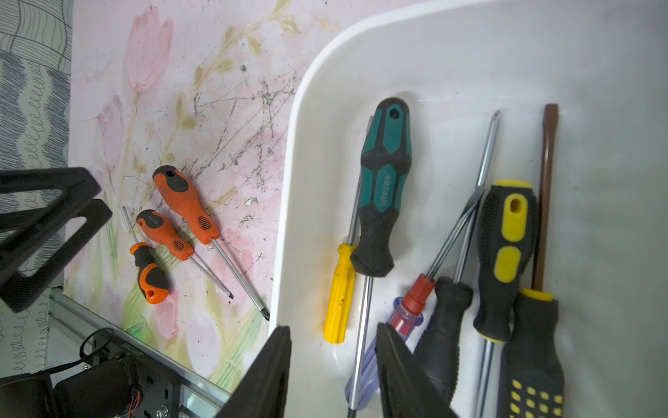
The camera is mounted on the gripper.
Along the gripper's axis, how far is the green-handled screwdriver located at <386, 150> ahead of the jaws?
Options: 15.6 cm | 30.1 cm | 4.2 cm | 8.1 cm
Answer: 8.1 cm
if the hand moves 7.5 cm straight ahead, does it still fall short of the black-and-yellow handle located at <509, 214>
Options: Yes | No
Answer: No
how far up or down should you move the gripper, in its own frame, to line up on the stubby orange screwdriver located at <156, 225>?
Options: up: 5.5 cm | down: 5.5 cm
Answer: down: 5.5 cm
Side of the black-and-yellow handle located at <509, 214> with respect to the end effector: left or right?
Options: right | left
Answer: right
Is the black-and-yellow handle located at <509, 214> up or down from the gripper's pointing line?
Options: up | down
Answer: up
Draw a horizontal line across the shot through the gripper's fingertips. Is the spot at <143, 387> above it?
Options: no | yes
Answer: no
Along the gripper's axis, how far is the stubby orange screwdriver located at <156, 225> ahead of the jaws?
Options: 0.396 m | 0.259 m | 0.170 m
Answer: 0.170 m
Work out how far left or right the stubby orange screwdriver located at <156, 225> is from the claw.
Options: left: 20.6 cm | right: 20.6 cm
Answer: left: 20.6 cm
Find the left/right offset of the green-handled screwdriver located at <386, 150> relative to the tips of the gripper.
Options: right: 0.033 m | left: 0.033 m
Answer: right: 0.033 m
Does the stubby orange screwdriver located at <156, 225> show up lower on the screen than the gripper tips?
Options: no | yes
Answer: no
